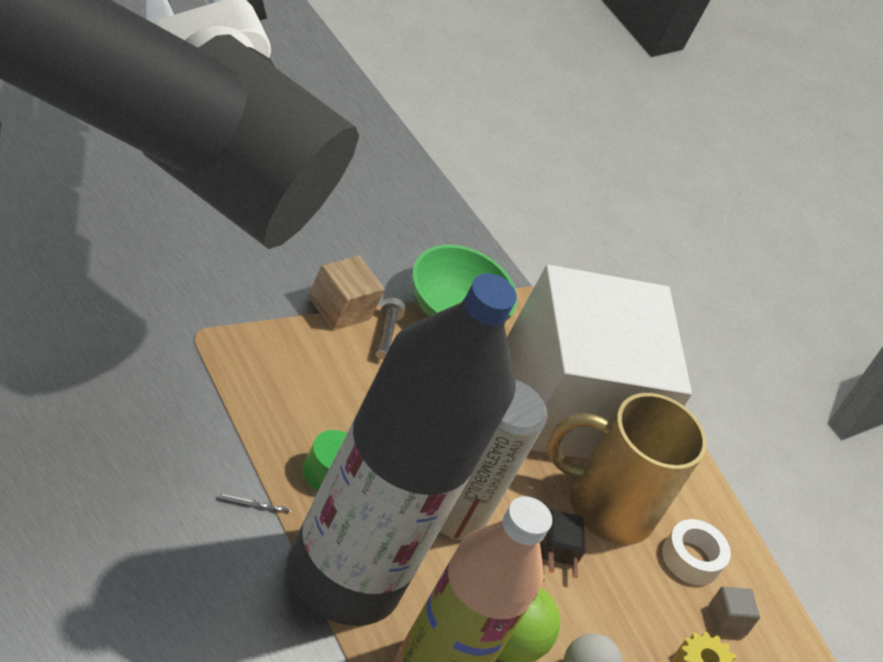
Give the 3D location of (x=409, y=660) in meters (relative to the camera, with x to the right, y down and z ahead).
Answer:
(-0.023, 0.230, 1.655)

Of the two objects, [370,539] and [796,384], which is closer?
[370,539]

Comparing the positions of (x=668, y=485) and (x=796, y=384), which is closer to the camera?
(x=668, y=485)

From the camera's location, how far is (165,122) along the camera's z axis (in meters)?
1.62

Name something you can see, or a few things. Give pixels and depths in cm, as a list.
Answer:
- box (595, 349): 182.3 cm
- bottle (482, 590): 157.4 cm

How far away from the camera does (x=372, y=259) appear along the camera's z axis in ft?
6.39

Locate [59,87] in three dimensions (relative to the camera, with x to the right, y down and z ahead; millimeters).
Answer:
(-254, -162, 1580)

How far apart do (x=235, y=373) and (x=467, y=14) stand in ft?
6.46

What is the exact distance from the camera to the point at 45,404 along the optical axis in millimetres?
1728

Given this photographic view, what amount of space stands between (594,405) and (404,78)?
69.90 inches

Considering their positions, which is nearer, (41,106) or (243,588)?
(243,588)

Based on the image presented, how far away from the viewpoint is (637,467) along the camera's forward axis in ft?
5.80

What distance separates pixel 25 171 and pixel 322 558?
44.0 cm

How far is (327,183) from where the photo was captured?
1.71 m

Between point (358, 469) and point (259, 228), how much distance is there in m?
0.19

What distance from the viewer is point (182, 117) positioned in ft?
5.31

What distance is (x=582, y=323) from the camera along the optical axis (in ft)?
6.03

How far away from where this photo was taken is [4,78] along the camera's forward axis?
1.58 m
